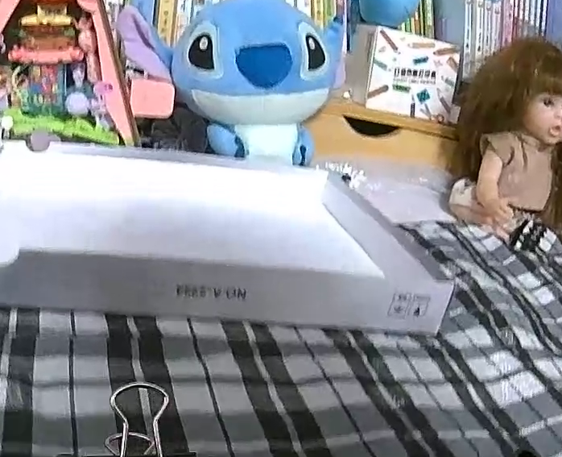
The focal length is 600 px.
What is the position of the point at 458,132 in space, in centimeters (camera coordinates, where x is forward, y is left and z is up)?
(67.3, -20.8, 11.4)

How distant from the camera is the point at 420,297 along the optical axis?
34.6 cm

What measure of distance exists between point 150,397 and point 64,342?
5.4 centimetres

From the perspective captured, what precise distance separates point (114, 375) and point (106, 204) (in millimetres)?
205

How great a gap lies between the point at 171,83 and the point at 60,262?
0.285 metres

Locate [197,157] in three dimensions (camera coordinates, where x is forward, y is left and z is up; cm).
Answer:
(50.9, 6.9, 6.1)

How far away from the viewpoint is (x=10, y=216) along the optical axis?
0.368m

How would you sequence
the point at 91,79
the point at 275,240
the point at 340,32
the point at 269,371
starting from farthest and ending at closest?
1. the point at 340,32
2. the point at 91,79
3. the point at 275,240
4. the point at 269,371

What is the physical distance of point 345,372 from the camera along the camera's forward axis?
0.961 ft

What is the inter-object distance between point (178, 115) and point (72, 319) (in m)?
0.301

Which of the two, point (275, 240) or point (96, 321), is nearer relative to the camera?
point (96, 321)

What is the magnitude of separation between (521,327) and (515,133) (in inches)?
12.04

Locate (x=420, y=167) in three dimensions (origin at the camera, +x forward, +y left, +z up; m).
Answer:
(0.693, -0.165, 0.074)

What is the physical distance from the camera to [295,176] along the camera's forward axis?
1.744 feet

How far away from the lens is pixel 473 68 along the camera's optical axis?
69.8 cm

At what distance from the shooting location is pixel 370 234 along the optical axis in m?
0.460

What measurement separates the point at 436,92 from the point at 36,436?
1.997 ft

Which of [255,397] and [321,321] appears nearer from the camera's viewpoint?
[255,397]

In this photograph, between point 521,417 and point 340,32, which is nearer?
point 521,417

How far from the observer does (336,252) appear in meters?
0.445

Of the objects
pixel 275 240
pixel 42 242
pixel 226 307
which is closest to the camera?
pixel 226 307

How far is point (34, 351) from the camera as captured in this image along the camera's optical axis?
0.250m

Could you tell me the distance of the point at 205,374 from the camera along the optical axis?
26.5cm
